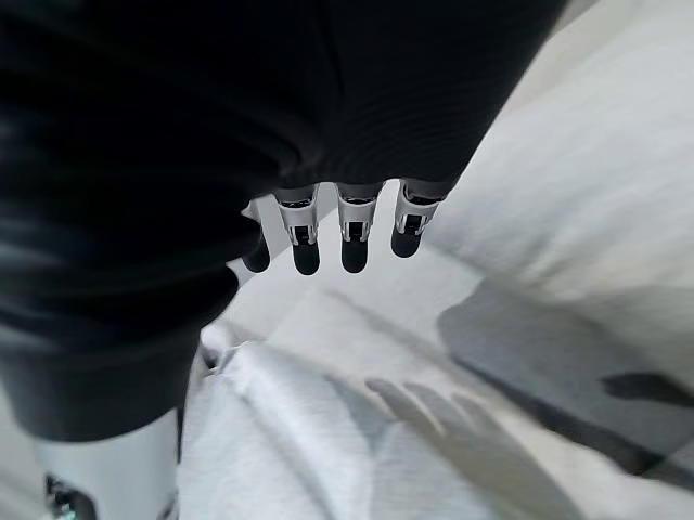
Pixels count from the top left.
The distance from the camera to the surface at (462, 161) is 88 mm.
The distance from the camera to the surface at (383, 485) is 194 mm.
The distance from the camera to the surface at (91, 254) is 45 mm.
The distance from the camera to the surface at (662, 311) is 183 mm.
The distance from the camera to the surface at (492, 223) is 236 mm.
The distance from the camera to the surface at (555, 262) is 218 mm.
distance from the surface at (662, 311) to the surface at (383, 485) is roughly 179 mm
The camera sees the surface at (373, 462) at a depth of 205 mm.
